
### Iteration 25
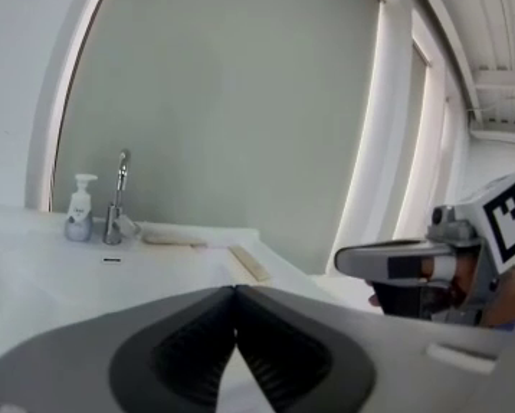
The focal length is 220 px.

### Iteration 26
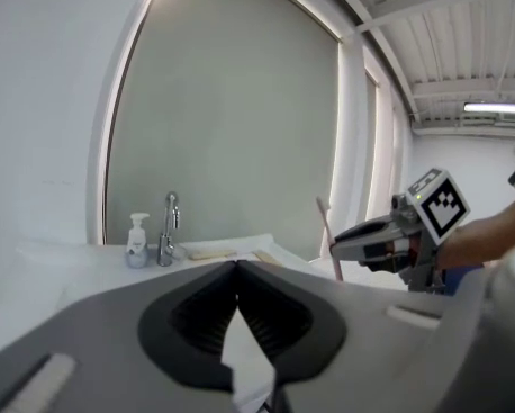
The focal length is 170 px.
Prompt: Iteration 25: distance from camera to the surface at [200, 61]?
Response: 0.664 m

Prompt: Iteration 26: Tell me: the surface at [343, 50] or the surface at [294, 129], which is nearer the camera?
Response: the surface at [294, 129]

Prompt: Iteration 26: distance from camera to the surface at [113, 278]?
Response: 0.373 m

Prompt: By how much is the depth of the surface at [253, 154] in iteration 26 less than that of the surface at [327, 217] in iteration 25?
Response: 0.468 m

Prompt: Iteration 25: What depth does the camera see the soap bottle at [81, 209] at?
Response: 0.403 m

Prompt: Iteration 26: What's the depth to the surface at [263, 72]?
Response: 0.778 m

